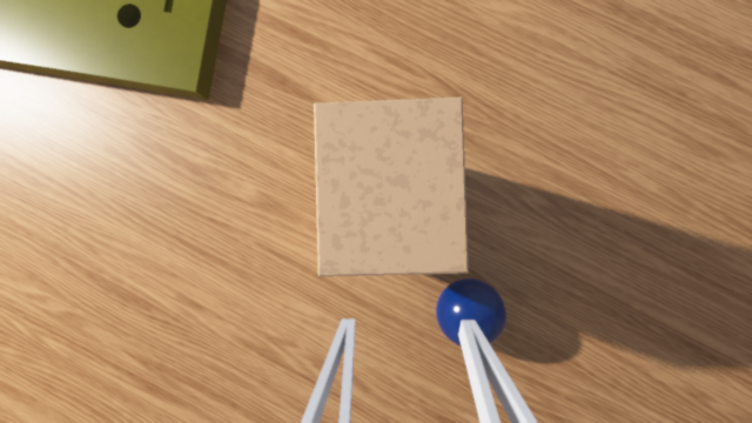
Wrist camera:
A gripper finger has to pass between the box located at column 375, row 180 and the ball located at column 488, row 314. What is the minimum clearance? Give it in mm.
roughly 27 mm

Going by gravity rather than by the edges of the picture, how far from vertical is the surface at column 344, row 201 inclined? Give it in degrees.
roughly 90 deg

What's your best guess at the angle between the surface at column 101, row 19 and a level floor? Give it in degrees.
roughly 0 deg

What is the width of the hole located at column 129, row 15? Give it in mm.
roughly 18 mm

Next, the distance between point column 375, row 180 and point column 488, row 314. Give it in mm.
roughly 133 mm

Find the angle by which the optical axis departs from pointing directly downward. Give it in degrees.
roughly 2 deg

